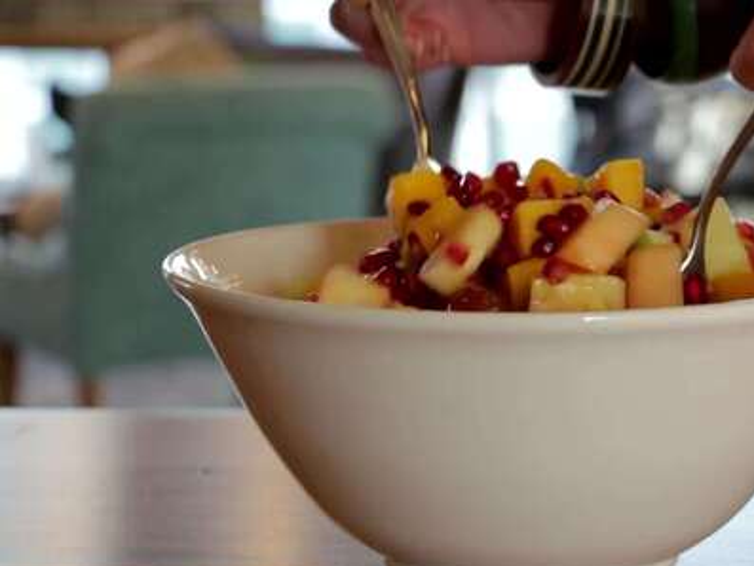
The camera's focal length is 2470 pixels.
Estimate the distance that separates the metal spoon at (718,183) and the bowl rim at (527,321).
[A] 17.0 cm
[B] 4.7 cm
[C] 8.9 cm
[A]
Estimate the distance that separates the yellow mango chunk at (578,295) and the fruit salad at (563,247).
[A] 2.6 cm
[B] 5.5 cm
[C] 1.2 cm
[A]
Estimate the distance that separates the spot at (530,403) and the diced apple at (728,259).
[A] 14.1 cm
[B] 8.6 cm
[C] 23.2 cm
[A]
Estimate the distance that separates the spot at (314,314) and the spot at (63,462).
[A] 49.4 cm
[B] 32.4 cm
[B]
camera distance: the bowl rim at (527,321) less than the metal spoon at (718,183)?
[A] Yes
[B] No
[A]
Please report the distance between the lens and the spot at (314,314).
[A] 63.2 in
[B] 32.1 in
[B]
